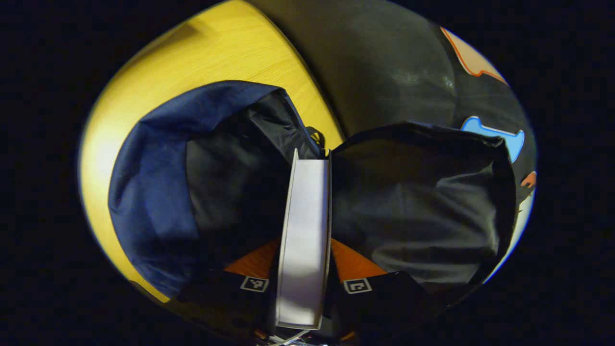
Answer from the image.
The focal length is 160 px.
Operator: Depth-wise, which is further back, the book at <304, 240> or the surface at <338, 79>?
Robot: The surface at <338, 79>, I'd say.
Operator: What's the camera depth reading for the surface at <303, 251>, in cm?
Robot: That's 9.5 cm.
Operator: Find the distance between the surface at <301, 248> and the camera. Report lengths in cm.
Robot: About 9.7 cm.
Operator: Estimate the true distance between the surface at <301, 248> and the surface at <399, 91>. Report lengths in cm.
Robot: Looks like 33.2 cm.
